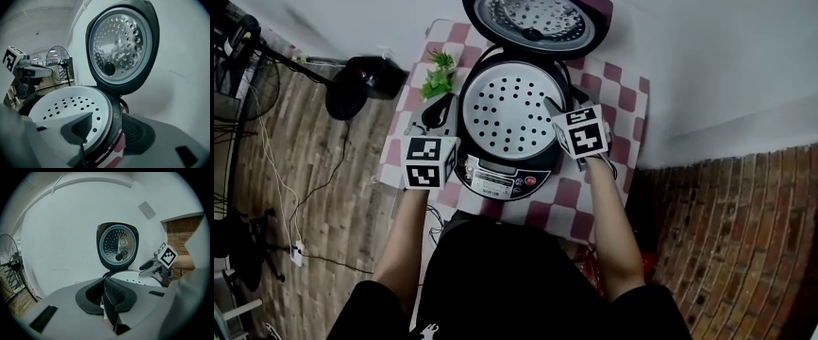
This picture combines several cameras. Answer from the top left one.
Input: Depth to point column 123, row 61, please.
Output: 5.2 inches
Input: Which is further off, point column 95, row 68 or point column 103, row 50?
Output: Point column 95, row 68
Input: Checking: how far is point column 90, row 73 from my camera right now?
Output: 27.9 inches
Input: Looking from the camera, how much further away is point column 91, row 82 than point column 138, row 63?
Output: 25.2 inches
Input: Depth reading at point column 74, row 70?
Output: 63.8 inches
